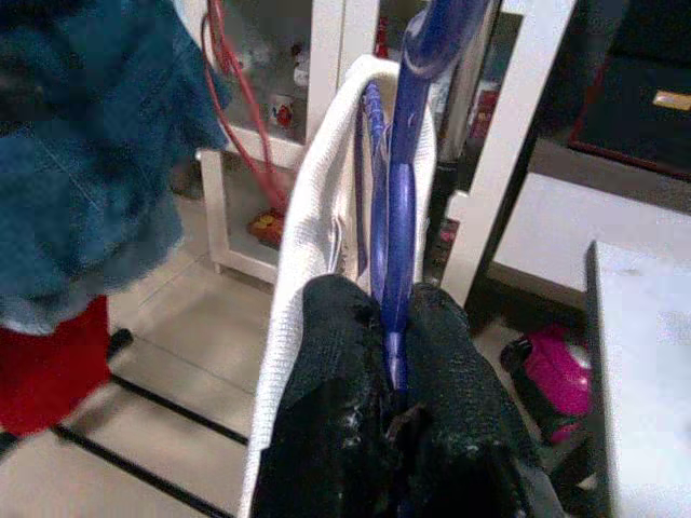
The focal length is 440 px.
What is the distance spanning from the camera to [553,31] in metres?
0.621

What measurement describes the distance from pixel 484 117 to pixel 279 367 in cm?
72.9

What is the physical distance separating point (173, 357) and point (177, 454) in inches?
9.38

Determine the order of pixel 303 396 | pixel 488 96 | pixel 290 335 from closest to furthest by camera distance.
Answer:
1. pixel 303 396
2. pixel 290 335
3. pixel 488 96

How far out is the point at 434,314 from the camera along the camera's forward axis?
0.080 meters

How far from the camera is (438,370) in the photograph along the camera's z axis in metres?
0.067

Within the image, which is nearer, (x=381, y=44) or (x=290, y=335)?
(x=290, y=335)

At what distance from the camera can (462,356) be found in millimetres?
69

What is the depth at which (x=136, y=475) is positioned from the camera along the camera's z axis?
810mm

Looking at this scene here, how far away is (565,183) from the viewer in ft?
2.389

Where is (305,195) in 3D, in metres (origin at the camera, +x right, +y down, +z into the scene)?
(-0.011, -0.018, 0.130)

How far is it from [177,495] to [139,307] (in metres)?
0.510

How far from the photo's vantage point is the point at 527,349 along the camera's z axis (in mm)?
955

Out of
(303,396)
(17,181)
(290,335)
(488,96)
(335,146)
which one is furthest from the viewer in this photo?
(488,96)

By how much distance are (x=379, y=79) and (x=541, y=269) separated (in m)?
0.762

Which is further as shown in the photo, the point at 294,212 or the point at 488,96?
the point at 488,96

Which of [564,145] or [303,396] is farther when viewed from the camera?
[564,145]

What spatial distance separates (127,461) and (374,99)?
3.002 ft

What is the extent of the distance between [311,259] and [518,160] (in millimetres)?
734

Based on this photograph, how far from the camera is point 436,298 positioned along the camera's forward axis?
3.40 inches

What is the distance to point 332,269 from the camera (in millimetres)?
141

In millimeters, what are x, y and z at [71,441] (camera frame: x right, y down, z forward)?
(-533, 367, 856)

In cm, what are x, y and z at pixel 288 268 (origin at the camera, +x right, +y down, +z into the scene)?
(-1.4, 0.3, 11.7)
